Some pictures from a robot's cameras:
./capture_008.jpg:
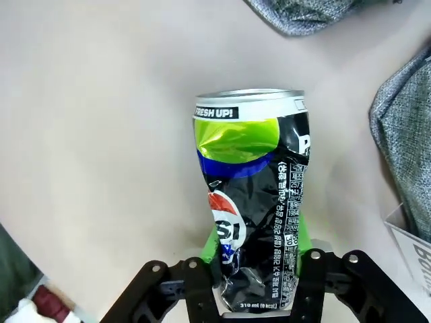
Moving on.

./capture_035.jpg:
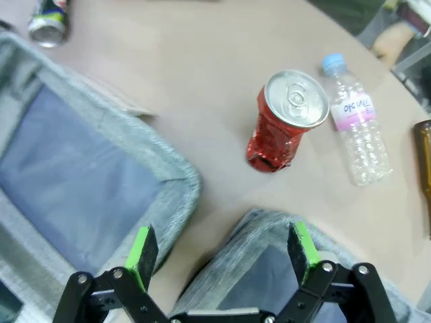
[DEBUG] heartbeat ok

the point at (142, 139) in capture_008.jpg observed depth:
6.1 inches
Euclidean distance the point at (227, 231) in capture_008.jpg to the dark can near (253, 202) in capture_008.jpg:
0.8 inches
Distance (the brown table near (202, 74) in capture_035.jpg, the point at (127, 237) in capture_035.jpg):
8.5 inches
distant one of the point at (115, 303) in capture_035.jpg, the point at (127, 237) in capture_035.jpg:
The point at (127, 237) in capture_035.jpg
